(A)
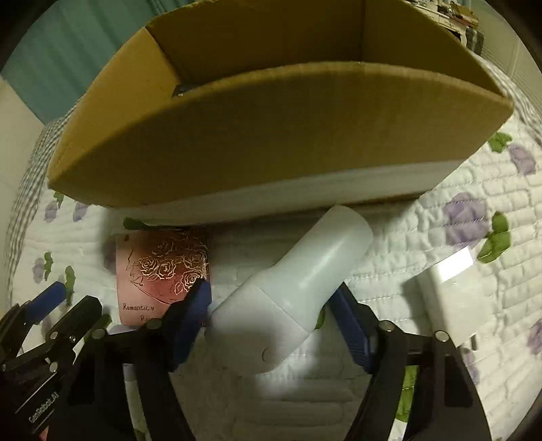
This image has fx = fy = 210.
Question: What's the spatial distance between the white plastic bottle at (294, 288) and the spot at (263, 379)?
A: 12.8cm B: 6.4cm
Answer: B

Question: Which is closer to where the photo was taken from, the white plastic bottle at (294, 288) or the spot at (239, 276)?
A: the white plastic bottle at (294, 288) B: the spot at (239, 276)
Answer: A

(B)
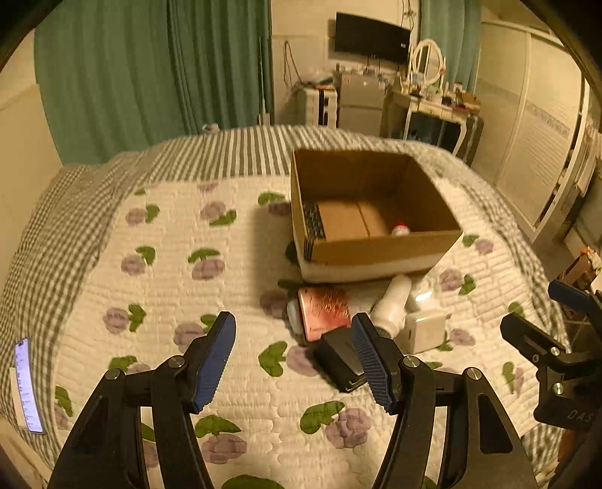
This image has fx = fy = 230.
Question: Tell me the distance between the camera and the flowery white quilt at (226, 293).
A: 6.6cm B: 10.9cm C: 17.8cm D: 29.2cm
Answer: D

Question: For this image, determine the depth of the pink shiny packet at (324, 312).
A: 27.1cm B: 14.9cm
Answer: A

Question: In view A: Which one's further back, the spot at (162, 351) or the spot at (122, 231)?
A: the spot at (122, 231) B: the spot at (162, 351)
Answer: A

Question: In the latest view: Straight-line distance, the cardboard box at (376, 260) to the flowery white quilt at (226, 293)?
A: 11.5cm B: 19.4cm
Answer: B

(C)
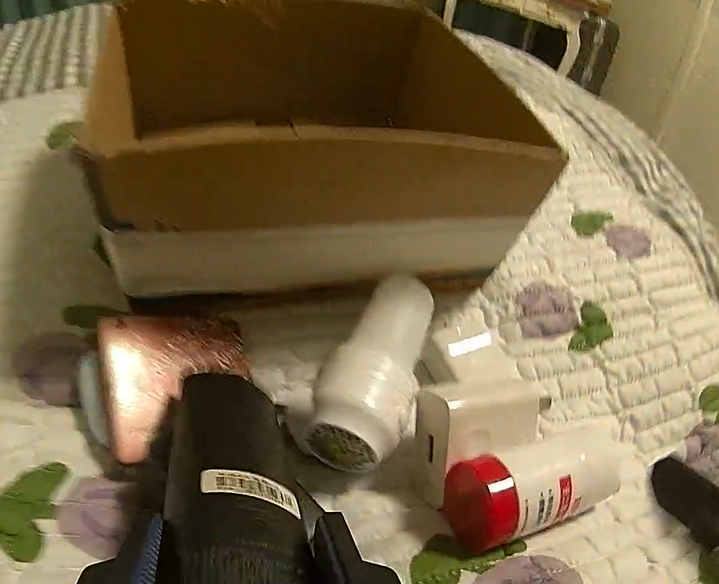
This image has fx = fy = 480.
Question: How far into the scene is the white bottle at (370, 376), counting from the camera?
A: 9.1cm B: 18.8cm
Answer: B

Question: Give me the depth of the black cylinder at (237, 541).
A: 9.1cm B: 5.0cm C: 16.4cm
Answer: A

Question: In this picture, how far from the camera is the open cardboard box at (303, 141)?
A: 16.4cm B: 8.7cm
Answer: A

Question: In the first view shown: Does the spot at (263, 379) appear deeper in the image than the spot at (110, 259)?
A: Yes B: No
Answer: B

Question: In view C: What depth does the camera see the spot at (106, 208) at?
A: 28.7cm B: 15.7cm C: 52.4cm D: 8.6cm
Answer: B

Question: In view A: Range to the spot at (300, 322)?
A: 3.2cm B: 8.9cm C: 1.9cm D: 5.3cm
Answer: B

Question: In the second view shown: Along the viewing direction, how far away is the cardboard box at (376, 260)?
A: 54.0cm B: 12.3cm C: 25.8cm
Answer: C

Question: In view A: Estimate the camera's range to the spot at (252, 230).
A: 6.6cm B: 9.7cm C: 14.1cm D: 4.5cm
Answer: C

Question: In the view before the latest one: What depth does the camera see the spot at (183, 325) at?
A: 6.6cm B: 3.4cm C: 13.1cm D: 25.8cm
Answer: D

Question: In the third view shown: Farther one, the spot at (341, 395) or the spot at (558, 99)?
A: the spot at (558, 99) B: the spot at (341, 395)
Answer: A

